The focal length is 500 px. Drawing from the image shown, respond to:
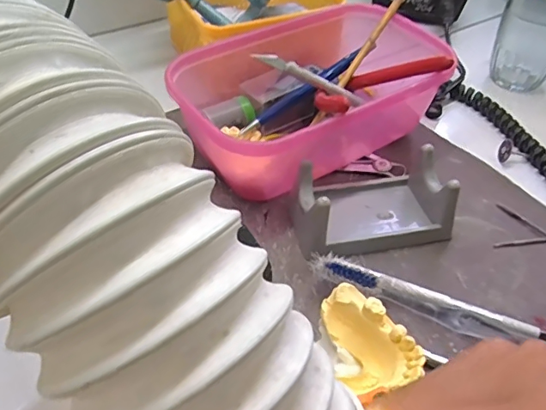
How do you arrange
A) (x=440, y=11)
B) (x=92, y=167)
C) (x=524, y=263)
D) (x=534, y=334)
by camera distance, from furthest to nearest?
(x=440, y=11) > (x=524, y=263) > (x=534, y=334) > (x=92, y=167)

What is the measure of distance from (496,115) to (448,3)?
16.6 centimetres

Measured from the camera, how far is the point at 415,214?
1.078ft

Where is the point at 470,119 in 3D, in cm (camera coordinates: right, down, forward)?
(17.0, -7.4, 42.8)

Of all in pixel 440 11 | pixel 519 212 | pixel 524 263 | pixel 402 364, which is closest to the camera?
pixel 402 364

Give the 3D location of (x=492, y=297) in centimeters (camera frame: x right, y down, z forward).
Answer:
(12.7, 5.4, 28.9)

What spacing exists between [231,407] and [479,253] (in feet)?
0.83

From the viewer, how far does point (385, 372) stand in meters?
0.22

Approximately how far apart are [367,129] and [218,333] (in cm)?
29.4

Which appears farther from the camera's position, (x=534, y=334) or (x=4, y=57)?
(x=534, y=334)

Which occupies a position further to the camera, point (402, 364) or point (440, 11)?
point (440, 11)

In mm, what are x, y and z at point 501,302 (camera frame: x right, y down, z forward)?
(131, 56, 286)

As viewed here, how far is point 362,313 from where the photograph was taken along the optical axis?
0.23 meters

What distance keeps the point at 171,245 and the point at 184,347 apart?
0.066 ft

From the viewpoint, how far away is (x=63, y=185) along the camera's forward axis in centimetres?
9.3

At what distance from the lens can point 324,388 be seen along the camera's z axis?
11.6 centimetres

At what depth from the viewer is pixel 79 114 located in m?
0.10

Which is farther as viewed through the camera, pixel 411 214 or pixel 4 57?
pixel 411 214

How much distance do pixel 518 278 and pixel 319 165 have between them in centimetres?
14.5

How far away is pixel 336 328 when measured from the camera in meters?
0.24

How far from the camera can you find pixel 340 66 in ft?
1.23

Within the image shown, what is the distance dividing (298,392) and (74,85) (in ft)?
0.27

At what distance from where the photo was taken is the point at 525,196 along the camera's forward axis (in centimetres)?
35.0
